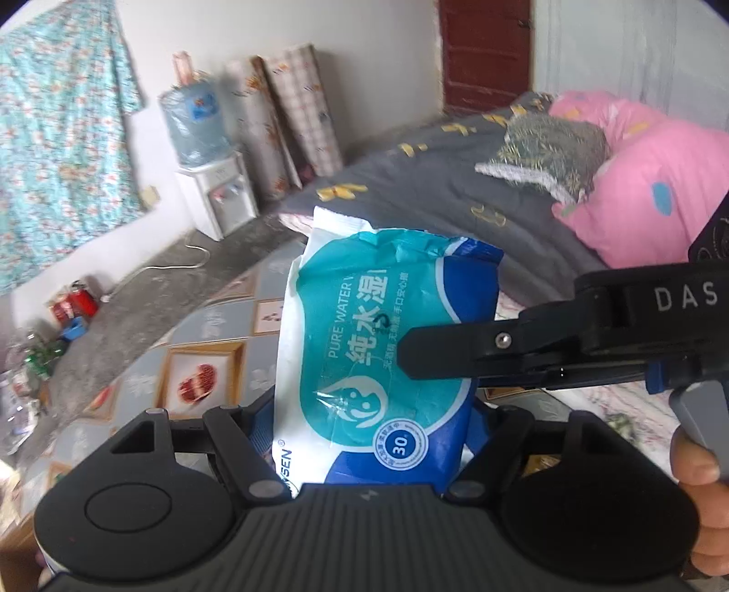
1. Quick one: the patterned tablecloth near (x=205, y=364) or the grey quilt near (x=433, y=196), which is farther out from the camera?
A) the patterned tablecloth B) the grey quilt
B
2. In the actual world, the spot at (x=449, y=419) is how far from the patterned tablecloth near (x=205, y=364)?
A) 61.5 cm B) 38.8 cm
B
3. I want to know how far the spot at (x=238, y=41) is from the camera.
A) 115.1 cm B) 56.0 cm
A
4. Could you work out the distance between the spot at (x=274, y=334) and the grey quilt near (x=433, y=196)?
A) 33.5 cm B) 123.8 cm C) 51.8 cm D) 80.1 cm
A
5. For this image, determine the depth of the spot at (x=274, y=334).
A) 78.5 cm B) 24.2 cm C) 43.6 cm
C
6. Does the spot at (x=290, y=147) fall at a range of less than 300 cm from the camera?
A) No B) Yes
B
7. distance from camera to the spot at (x=340, y=113)?
A) 179.1 cm B) 106.4 cm
A
8. Between the spot at (x=274, y=150) and the spot at (x=474, y=42), what's closest to the camera?
A) the spot at (x=274, y=150) B) the spot at (x=474, y=42)
A
